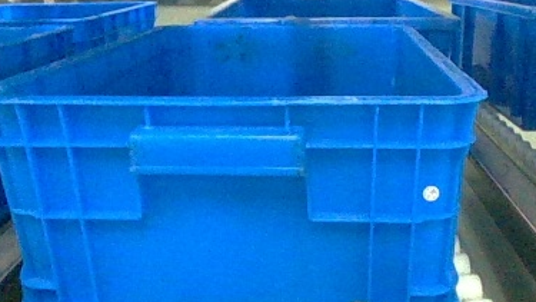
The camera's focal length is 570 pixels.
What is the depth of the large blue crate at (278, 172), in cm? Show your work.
Real size ≈ 29.1 cm
Endpoints: (0, 168), (461, 176)
Apparent size = √((461 − 0)² + (176 − 168)²) = 461 px
Distance = focal length × real size / apparent size = 570 × 29.1 / 461 = 36.0 cm
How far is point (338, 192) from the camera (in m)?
0.35
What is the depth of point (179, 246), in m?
0.38
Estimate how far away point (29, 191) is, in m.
0.37
